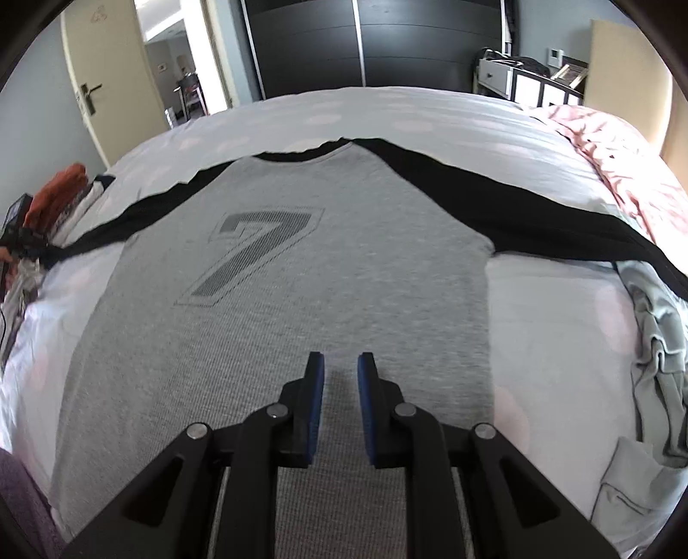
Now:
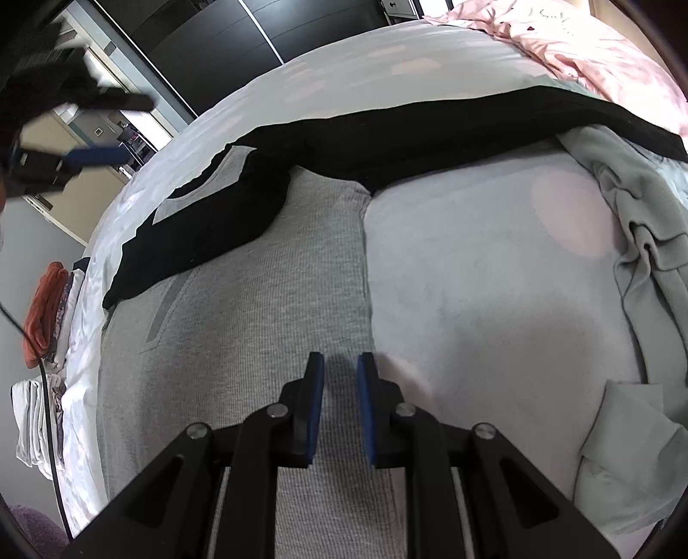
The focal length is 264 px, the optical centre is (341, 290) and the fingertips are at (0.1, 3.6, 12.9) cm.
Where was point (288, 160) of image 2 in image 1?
[416, 186]
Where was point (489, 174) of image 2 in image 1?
[570, 273]
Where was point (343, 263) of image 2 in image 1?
[475, 302]
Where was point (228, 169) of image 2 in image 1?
[338, 161]
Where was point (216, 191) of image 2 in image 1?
[317, 176]
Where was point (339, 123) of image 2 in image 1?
[459, 175]
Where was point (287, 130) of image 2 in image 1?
[410, 157]
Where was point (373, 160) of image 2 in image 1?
[498, 225]
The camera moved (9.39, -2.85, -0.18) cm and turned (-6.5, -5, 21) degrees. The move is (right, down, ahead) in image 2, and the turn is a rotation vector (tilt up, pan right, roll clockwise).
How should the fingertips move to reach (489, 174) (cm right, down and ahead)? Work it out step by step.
Same point in image 1: (570, 273)
Lens distortion: too large to triangulate
Estimated depth ≈ 14.5 cm
Right of the camera ≈ 9.9 cm
Down from the camera ≈ -7.8 cm
From the fingertips = (right, down, depth) - fingertips = (9.9, -7.8, 14.5) - (0.1, 3.6, 12.9) = (9.8, -11.4, 1.6) cm
If I closed now, would that point be between the fingertips? no
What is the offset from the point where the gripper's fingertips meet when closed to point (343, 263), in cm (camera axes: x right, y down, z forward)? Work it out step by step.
Same point in image 1: (475, 302)
Lens distortion: too large to triangulate
Estimated depth ≈ 15.7 cm
Right of the camera = (x - centre x) * depth / focal length = (343 - 341) * 15.7 / 264 = 0.1 cm
Down from the camera = (y - centre y) * depth / focal length = (263 - 290) * 15.7 / 264 = -1.6 cm
From the fingertips = (right, down, depth) - fingertips = (0.1, -1.6, 15.7) - (0.1, 3.6, 12.9) = (0.0, -5.2, 2.8) cm
If I closed now, would that point be between the fingertips? no
